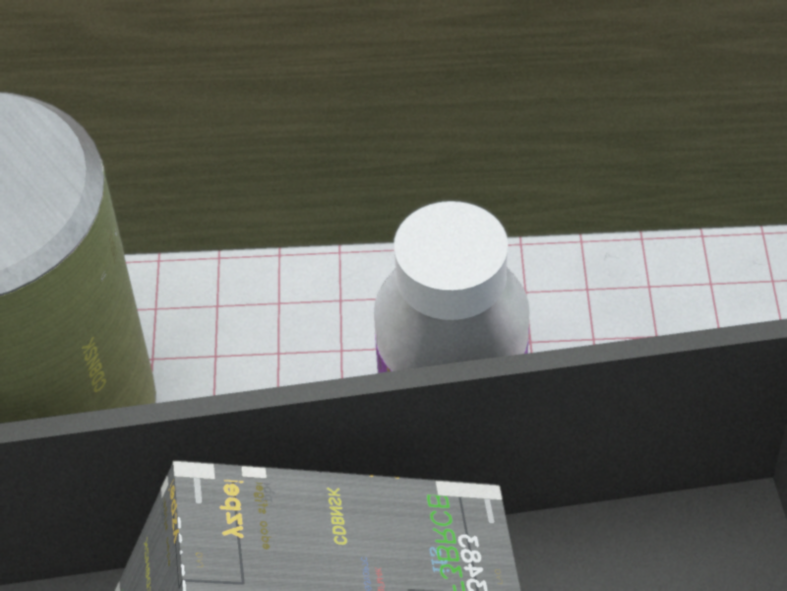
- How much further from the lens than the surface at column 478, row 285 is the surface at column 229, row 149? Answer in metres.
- Roughly 0.603 m.
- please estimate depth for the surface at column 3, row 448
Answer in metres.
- Roughly 0.463 m.
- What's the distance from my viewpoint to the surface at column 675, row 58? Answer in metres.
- Roughly 1.019 m.
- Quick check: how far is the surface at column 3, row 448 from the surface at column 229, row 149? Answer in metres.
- Roughly 0.618 m.
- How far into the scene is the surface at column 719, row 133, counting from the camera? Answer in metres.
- Roughly 1.070 m.
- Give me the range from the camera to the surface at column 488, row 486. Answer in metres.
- Roughly 0.461 m.
